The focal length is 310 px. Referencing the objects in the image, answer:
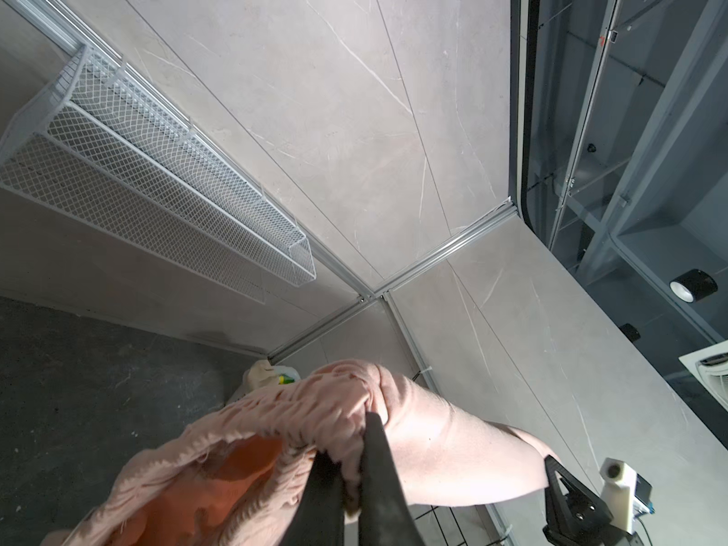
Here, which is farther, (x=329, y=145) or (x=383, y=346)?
(x=383, y=346)

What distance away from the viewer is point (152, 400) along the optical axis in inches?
24.33

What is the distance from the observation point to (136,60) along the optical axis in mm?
341

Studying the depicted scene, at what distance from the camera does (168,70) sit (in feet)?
1.19

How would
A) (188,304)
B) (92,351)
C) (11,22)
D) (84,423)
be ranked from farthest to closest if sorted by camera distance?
(188,304) > (92,351) > (84,423) > (11,22)

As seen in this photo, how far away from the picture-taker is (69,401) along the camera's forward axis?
492mm

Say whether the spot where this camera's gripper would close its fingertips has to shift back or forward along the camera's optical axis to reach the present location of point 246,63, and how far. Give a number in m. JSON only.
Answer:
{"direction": "forward", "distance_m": 0.295}

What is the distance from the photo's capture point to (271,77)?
0.41 m

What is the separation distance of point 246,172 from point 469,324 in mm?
699

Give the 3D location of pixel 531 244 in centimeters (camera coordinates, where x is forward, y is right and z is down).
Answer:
(88.9, 47.6, -7.8)

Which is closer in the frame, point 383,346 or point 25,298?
point 25,298

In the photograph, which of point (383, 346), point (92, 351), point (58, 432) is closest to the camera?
point (58, 432)

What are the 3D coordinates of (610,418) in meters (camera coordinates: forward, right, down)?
(0.713, 0.548, 0.302)

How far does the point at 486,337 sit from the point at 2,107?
98.8 cm

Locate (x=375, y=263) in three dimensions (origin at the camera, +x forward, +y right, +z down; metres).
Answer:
(0.895, 0.032, -0.028)

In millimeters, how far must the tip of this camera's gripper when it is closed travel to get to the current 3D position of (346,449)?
21

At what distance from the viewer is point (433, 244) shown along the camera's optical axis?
943 mm

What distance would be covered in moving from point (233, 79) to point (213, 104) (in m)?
0.04

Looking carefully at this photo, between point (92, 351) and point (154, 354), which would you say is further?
point (154, 354)

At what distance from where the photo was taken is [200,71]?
378mm

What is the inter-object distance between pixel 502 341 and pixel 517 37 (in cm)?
65.0

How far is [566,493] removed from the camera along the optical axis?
1.446ft

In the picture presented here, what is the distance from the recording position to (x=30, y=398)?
45.0 cm

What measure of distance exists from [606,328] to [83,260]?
111.9 cm

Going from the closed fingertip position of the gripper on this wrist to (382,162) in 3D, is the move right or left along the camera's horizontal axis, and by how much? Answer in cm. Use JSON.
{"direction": "right", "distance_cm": 4.1}

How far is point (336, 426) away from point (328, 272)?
794 millimetres

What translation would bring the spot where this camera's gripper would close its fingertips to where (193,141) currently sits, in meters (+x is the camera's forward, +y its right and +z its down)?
(0.325, -0.239, -0.223)
